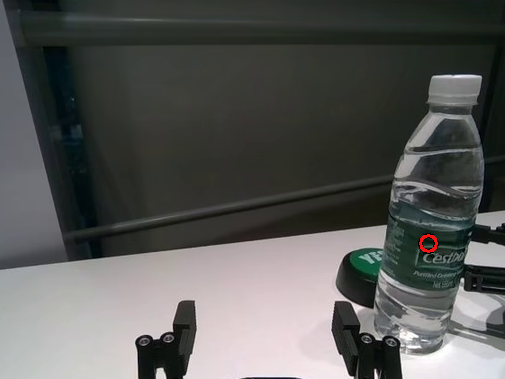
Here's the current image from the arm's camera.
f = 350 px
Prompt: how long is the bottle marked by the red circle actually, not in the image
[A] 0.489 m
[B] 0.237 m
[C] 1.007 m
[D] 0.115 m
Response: [B] 0.237 m

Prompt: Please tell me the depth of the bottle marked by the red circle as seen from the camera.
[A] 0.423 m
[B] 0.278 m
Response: [B] 0.278 m

